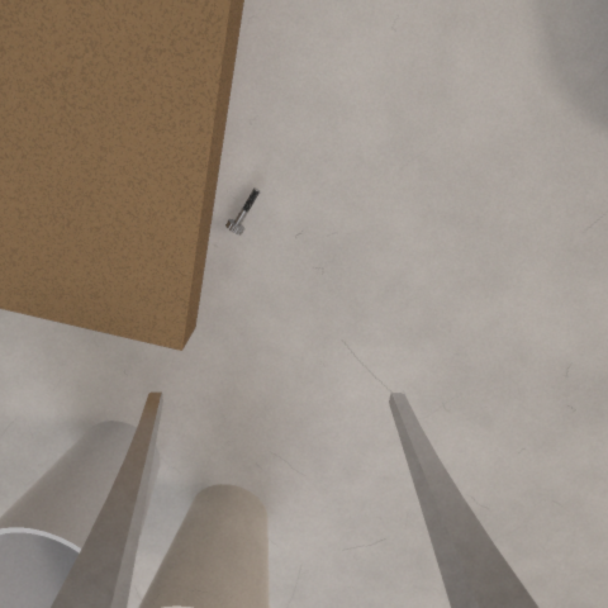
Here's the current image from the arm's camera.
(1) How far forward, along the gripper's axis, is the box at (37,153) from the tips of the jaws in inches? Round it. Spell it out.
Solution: Four inches.
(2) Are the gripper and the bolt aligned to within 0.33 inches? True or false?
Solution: False.
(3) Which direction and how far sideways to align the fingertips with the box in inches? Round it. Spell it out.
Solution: Four inches to the left.
